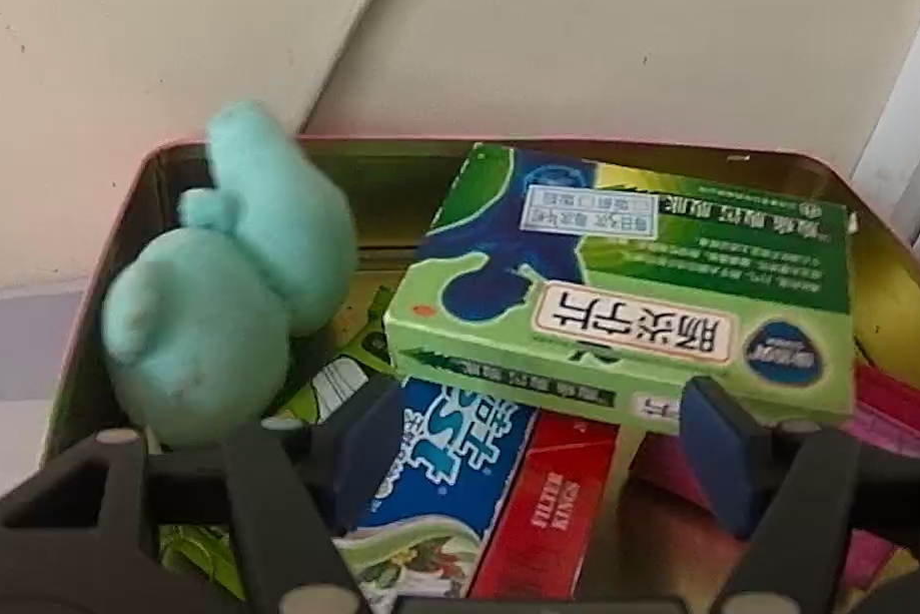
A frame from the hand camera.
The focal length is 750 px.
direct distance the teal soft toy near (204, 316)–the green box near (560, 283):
11 cm.
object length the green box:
12 cm.
